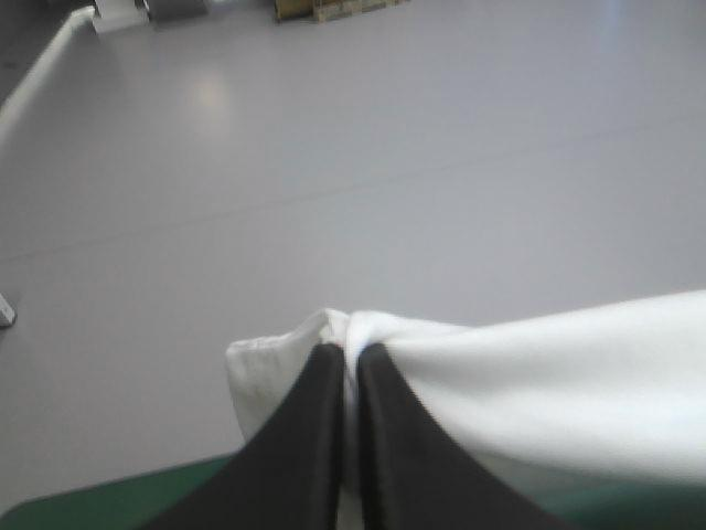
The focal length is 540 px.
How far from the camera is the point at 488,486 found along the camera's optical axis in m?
0.067

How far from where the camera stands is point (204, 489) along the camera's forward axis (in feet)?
0.216

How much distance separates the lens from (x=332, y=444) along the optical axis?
8.8 cm

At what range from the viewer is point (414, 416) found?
86 mm

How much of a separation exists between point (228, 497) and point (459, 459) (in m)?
0.030

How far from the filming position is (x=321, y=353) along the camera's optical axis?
0.355ft

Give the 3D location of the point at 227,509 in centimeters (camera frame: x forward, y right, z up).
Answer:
(6.1, -1.3, -3.0)

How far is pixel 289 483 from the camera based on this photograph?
2.66 inches

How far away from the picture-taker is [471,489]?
6.6 centimetres

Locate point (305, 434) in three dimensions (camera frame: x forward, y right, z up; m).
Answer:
(0.080, -0.006, -0.029)

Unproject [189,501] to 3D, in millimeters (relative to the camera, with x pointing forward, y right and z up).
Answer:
(63, -18, -30)

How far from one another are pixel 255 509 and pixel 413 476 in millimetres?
20

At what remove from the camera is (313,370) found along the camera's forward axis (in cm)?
10.1

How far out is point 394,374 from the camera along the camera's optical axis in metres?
0.101
